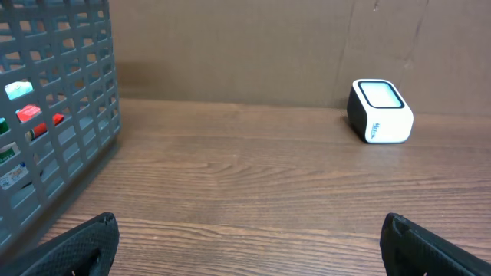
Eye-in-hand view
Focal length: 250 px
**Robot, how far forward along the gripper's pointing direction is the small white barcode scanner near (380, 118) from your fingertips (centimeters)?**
34.7

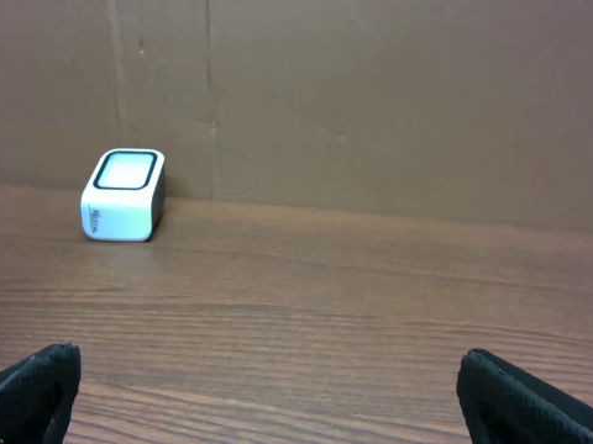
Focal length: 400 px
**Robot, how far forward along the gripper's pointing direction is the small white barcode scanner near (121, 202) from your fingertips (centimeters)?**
38.4

